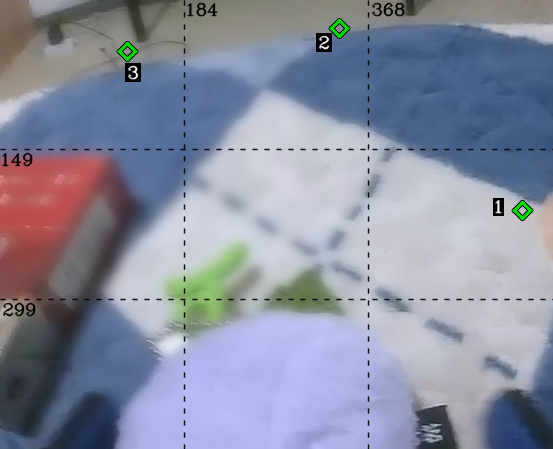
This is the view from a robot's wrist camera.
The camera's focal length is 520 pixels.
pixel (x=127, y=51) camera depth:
1.7m
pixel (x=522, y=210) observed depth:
0.2m
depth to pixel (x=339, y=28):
1.5m
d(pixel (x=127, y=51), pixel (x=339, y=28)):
0.7m
